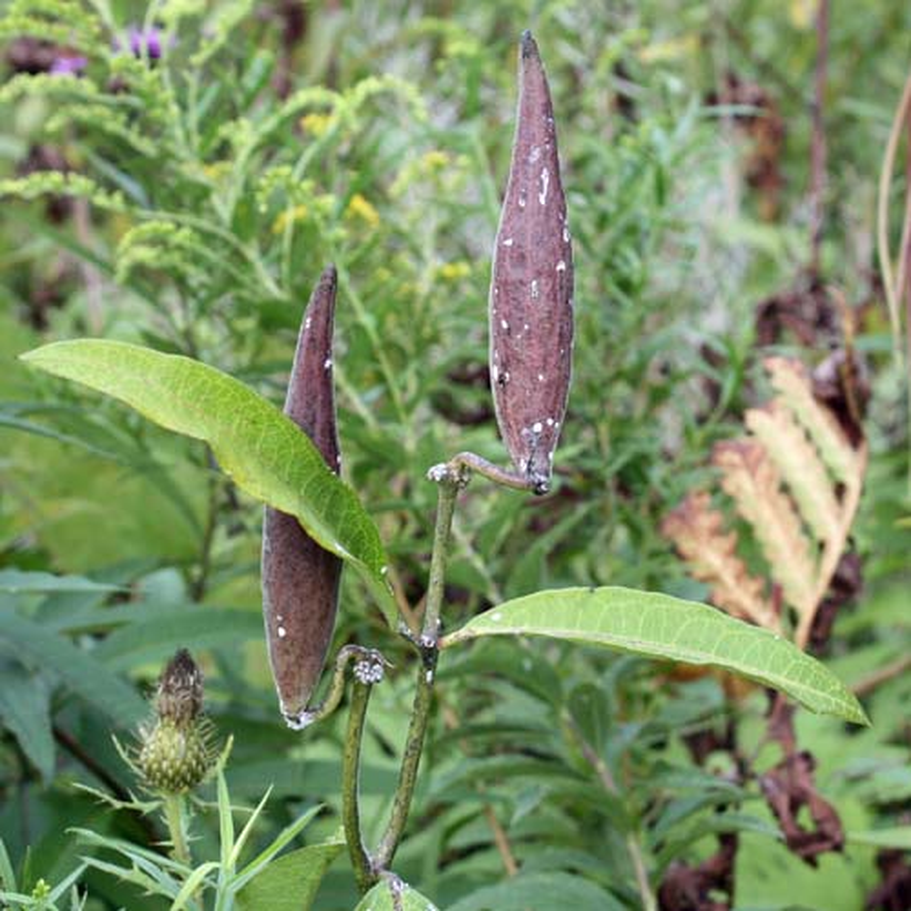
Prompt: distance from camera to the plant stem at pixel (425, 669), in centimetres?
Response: 50.2 centimetres.

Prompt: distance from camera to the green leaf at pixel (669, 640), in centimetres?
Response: 49.0 centimetres.

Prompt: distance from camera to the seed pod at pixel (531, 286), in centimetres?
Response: 49.8 centimetres.

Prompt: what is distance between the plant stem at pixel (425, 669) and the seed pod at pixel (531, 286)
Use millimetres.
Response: 92 millimetres.

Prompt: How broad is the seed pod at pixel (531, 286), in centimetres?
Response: 1.9 centimetres.

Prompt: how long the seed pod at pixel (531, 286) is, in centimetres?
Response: 10.4 centimetres.

